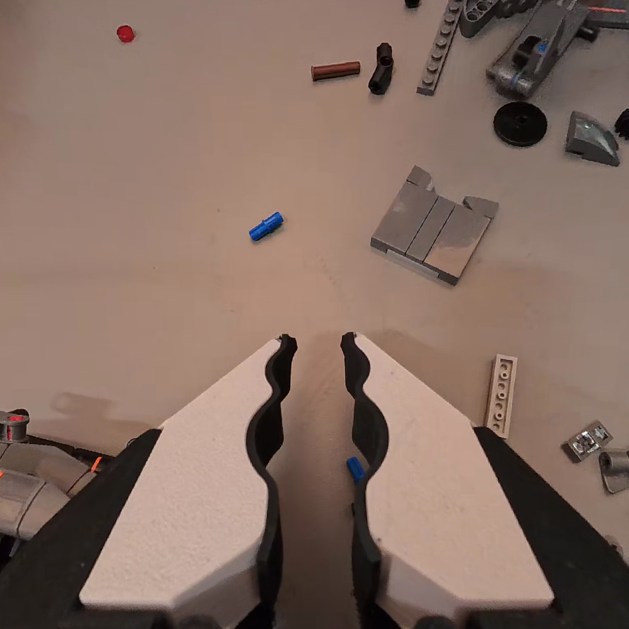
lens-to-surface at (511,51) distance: 237 mm
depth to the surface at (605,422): 164 mm
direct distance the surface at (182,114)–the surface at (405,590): 232 mm
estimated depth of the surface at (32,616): 55 mm
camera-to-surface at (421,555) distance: 63 mm
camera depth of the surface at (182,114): 236 mm
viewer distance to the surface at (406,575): 60 mm
